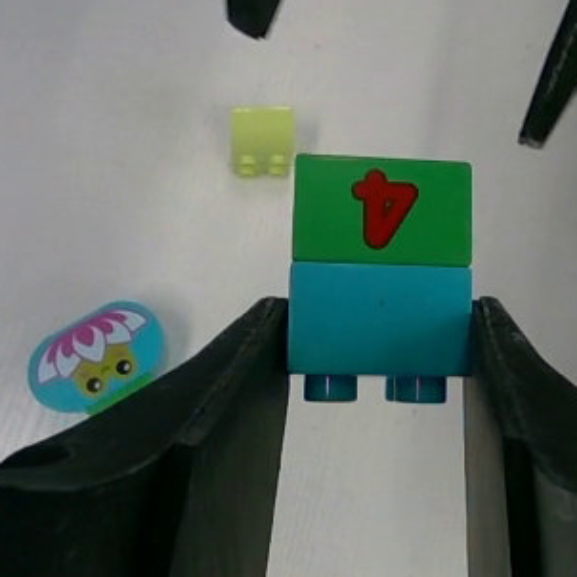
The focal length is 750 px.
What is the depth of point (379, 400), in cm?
39.7
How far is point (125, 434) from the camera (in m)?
0.082
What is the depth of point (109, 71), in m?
0.414
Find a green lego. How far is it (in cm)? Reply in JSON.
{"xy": [362, 211], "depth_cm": 12.9}
